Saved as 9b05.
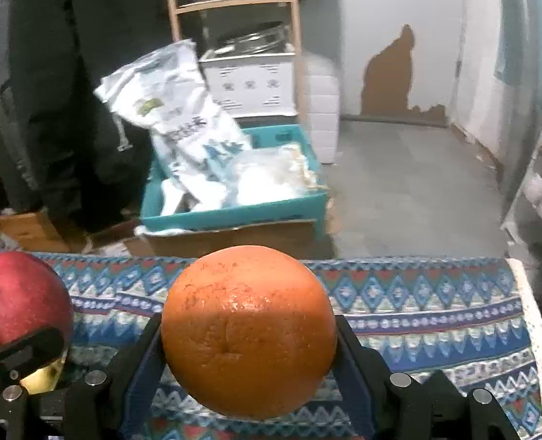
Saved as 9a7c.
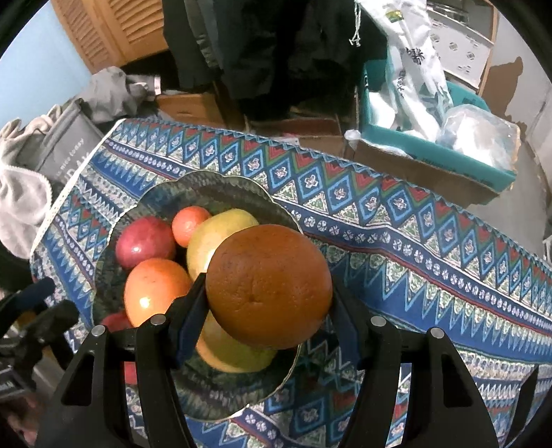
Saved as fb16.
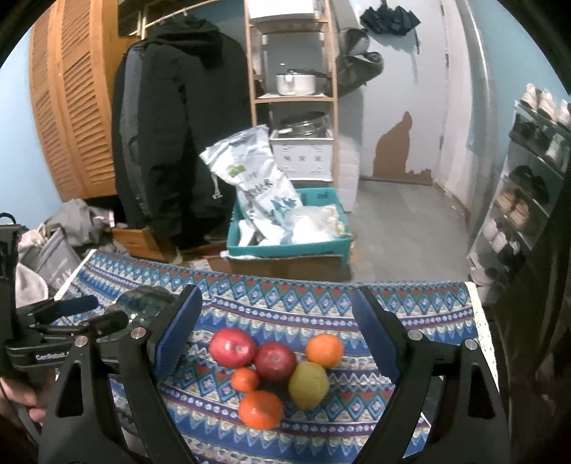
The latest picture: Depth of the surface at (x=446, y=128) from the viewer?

116.5 cm

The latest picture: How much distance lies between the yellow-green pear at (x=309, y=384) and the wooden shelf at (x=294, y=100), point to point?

77.8 cm

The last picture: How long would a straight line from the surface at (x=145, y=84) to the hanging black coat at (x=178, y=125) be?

18.5 cm

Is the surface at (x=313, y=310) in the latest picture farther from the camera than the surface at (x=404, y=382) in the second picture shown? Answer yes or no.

yes

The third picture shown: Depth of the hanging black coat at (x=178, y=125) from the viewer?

54.9 cm

